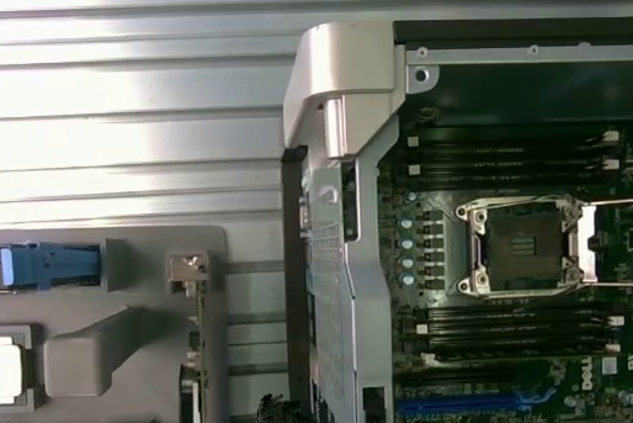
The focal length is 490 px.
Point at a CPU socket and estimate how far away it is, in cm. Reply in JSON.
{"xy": [530, 252], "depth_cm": 36.3}
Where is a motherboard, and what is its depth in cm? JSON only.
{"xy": [519, 228], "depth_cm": 36.2}
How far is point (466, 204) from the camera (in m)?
0.360
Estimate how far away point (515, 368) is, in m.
0.366
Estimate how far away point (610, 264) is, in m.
0.367
